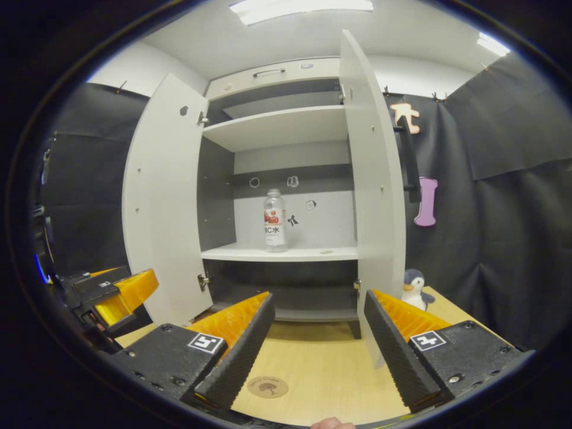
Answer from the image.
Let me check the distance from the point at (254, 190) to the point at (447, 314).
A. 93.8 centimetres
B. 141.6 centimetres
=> A
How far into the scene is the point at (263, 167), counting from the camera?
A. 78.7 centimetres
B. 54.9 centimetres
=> A
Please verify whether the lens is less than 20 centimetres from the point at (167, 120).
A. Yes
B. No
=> B
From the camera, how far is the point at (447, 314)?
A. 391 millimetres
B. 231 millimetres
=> A
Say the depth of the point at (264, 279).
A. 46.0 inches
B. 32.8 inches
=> B
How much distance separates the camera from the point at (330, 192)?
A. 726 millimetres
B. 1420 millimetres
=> A
